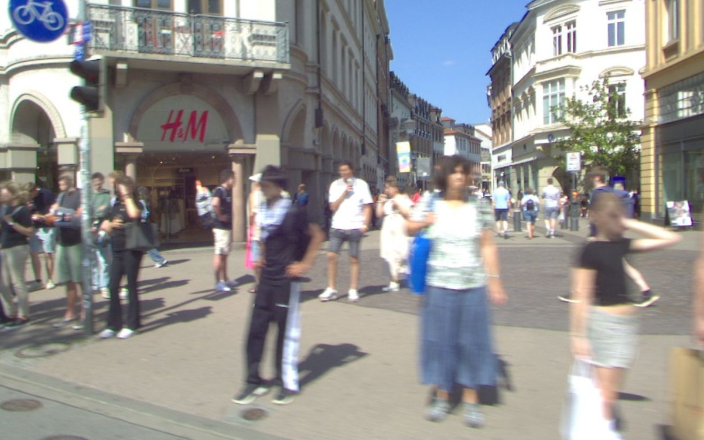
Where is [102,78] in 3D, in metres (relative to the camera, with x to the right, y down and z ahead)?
(-2.62, -1.42, 5.81)

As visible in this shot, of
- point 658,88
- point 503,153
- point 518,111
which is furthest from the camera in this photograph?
point 503,153

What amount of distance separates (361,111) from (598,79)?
616 inches

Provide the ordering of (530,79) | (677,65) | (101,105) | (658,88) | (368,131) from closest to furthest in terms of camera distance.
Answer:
(101,105), (677,65), (658,88), (368,131), (530,79)

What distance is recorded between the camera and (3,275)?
651 cm

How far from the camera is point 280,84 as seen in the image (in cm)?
1551

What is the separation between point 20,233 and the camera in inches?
254

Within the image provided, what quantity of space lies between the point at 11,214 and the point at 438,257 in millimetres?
5207

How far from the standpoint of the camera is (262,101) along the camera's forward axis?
1452cm

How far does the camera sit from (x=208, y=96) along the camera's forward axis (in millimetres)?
14015

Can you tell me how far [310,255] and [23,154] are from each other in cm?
1262

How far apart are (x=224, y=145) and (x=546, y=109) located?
1108 inches

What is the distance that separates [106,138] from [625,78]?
32669 millimetres

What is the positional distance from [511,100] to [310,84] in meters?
35.5

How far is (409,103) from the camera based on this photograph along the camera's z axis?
2862 inches

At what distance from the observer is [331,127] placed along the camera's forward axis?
22.0 meters

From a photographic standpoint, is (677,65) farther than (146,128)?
Yes

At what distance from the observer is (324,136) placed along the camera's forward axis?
21217 mm

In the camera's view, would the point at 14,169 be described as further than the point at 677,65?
No

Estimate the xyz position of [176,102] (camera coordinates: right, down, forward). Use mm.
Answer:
(-4874, -3138, 15555)

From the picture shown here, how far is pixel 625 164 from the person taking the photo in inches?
1318

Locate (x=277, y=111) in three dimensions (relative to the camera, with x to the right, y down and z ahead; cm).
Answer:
(-195, -271, 1474)
